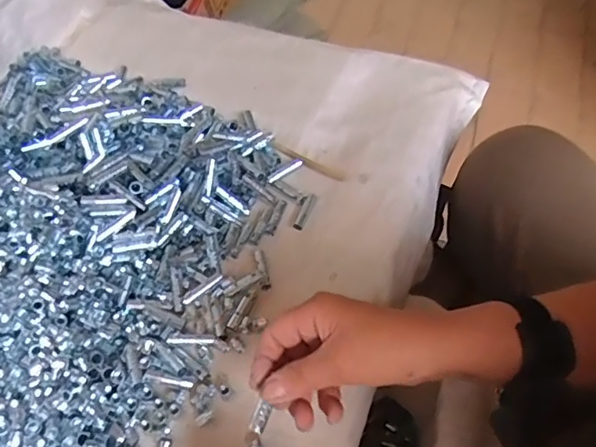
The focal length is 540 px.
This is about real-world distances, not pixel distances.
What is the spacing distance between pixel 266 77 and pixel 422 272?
302mm

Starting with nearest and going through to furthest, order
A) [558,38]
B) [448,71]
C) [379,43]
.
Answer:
[448,71] < [558,38] < [379,43]

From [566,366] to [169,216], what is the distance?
0.366m

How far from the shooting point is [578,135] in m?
1.330

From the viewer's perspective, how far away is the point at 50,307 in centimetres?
46.0

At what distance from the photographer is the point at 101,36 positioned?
2.447 ft

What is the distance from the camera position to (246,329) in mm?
485

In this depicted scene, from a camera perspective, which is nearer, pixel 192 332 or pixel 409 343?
pixel 409 343

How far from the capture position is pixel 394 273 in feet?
1.779

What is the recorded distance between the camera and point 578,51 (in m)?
1.444

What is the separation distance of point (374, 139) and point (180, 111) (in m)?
0.222

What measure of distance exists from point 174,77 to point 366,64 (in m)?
0.234

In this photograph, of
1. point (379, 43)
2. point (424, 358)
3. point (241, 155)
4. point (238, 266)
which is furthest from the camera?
point (379, 43)

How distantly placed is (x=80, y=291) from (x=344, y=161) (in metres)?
0.293

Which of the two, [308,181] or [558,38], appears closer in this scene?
[308,181]

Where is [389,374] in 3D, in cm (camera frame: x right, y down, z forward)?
(6.2, 10.2, 36.8)

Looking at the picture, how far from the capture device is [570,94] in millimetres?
1367

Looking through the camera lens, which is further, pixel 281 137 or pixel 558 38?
pixel 558 38

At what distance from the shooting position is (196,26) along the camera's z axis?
2.379 ft

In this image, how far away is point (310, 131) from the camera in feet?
2.022

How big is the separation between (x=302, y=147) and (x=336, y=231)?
0.113 meters

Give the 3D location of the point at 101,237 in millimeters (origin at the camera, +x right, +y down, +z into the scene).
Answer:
(-184, 13, 509)

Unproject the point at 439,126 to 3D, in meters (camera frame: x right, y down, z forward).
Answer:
(0.160, -0.109, 0.615)
